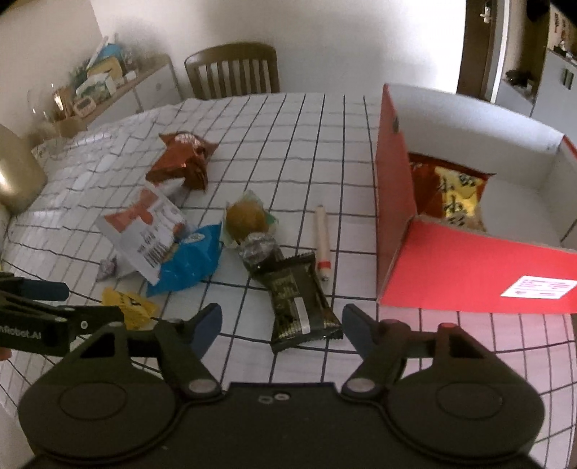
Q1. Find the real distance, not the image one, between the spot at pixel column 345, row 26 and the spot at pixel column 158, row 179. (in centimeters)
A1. about 97.7 centimeters

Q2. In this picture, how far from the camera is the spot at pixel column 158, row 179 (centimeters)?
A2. about 28.8 centimeters

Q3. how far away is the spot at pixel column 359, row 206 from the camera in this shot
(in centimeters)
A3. about 27.8 centimeters

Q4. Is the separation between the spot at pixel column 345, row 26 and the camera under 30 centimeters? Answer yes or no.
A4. no

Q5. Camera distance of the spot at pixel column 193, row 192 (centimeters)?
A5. about 32.6 centimeters

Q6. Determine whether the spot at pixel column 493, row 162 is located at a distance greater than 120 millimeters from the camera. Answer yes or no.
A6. yes

